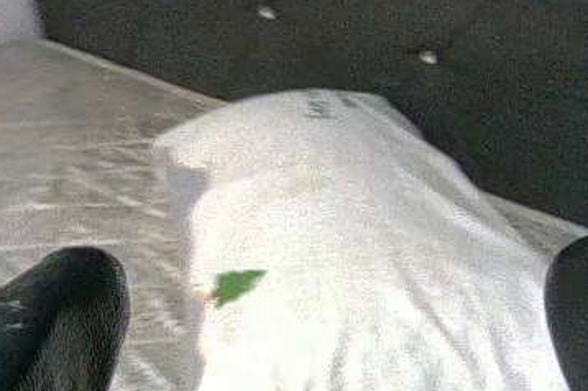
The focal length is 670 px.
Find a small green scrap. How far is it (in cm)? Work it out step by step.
Pixel: (238, 285)
Edges: (210, 294), (264, 270)
Size in the image = sqrt((264 - 210)^2 + (294 - 270)^2) = 59 px
Real size: about 4.9 cm
Distance from the camera = focal length * real size / size in the image = 670 * 4.9 / 59 = 55.6 cm
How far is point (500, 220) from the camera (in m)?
0.600
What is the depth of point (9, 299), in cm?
7.9
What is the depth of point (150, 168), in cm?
97.0
